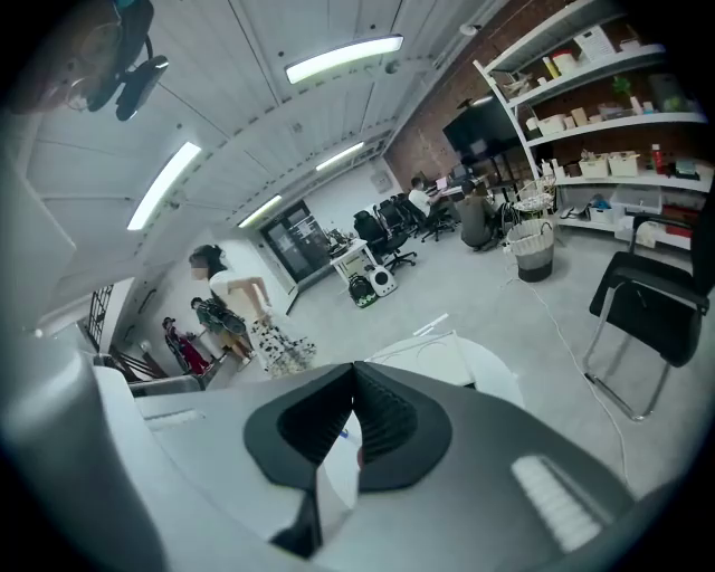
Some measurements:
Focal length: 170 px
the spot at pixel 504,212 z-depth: 5.4 feet.
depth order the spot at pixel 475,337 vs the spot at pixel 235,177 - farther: The spot at pixel 235,177.
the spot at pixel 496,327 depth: 3.3 feet.
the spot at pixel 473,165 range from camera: 6.5 feet.
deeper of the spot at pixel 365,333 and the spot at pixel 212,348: The spot at pixel 212,348.
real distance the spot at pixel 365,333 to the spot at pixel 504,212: 7.6 feet.
